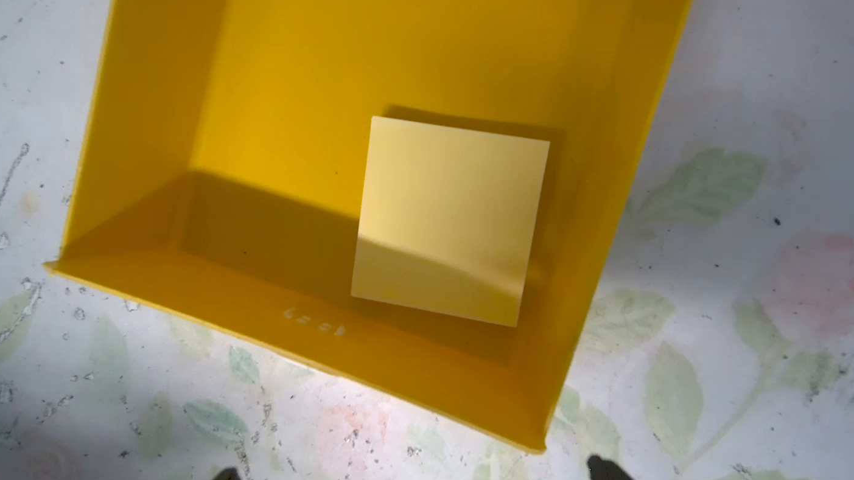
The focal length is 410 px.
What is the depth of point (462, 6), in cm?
18.8
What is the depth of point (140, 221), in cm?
18.6
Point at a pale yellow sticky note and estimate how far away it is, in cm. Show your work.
Pixel: (451, 184)
Endpoints: (360, 208), (533, 234)
Size in pixels = sqrt((533 - 360)**2 + (234 - 208)**2) = 175 px
Actual size ~ 7.7 cm
Distance = focal length * actual size / size in pixels = 410 * 7.7 / 175 = 18.0 cm
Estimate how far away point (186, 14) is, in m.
0.175
